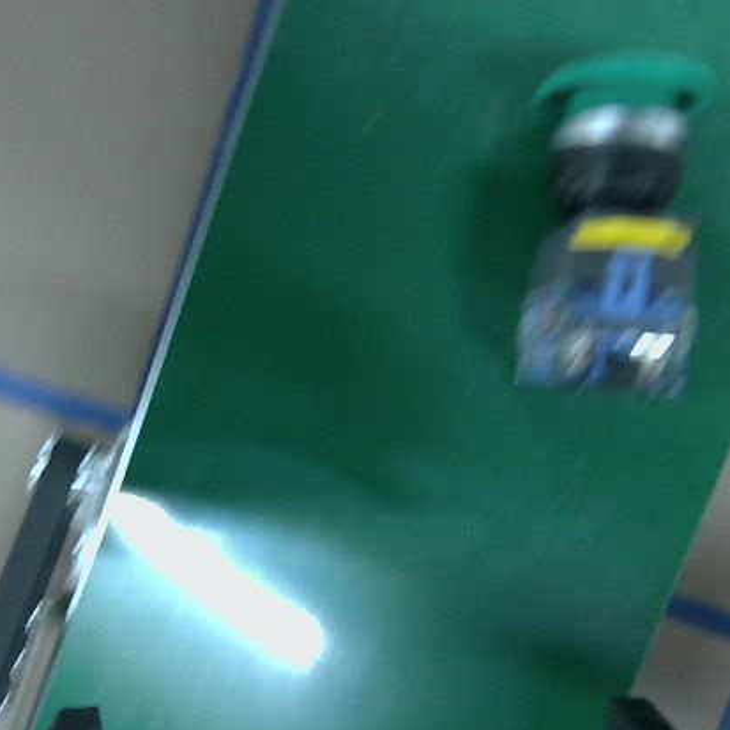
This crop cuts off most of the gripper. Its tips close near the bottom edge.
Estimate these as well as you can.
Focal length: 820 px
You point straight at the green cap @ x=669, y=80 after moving 80 millimeters right and 136 millimeters up.
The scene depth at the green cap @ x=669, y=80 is 197 millimeters.
